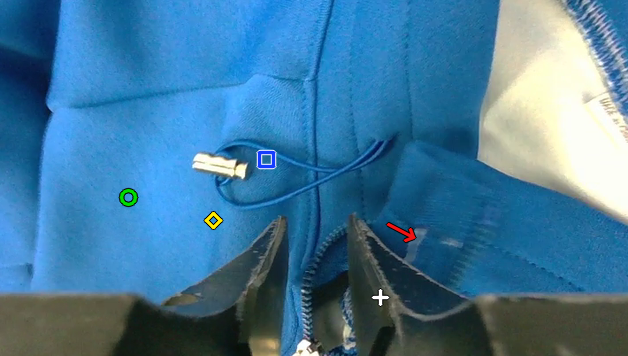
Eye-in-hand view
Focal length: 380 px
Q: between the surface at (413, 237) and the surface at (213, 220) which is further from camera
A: surface at (213, 220)
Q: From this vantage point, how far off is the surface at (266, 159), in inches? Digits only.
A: 6.5
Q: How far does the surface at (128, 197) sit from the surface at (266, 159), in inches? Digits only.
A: 3.7
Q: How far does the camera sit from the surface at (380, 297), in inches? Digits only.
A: 3.0
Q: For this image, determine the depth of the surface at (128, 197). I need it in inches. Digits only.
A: 8.3
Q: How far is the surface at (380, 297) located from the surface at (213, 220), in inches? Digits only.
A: 4.9
